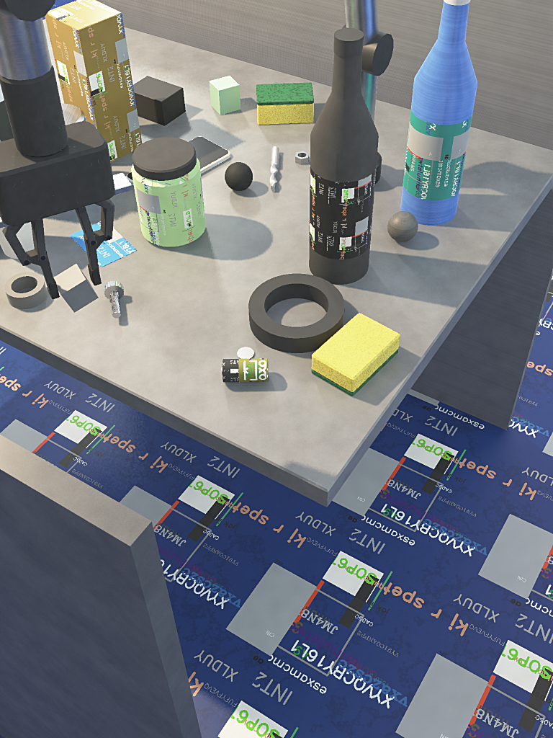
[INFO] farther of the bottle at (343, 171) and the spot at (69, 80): The spot at (69, 80).
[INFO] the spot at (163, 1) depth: 61.5 in.
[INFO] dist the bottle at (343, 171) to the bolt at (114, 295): 12.3 in.
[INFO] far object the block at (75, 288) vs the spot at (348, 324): The spot at (348, 324).
